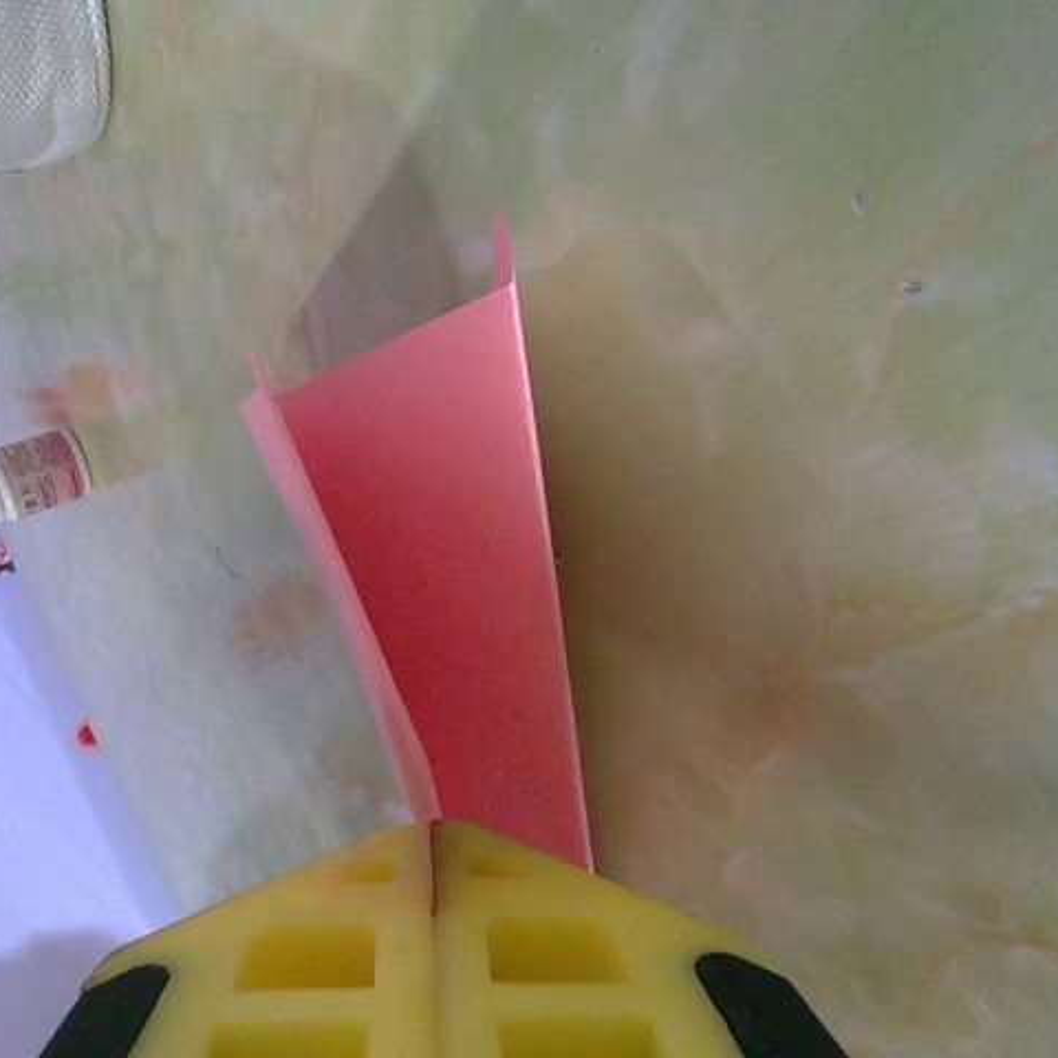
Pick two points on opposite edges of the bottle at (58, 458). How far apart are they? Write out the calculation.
Real size ≈ 2.7 cm
Opposite edges: (51, 433), (71, 500)
Size in pixels = √((71 - 51)² + (500 - 433)²) = 70 px
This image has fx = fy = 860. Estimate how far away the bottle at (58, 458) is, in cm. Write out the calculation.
Depth = focal length · real size / size in pixels = 860 · 2.7 / 70 = 33.2 cm
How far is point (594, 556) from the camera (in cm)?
11.6
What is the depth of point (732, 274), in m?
0.084
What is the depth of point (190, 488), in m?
0.243
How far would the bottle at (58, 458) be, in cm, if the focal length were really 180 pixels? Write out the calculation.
Depth = focal length · real size / size in pixels = 180 · 2.7 / 70 = 6.9 cm
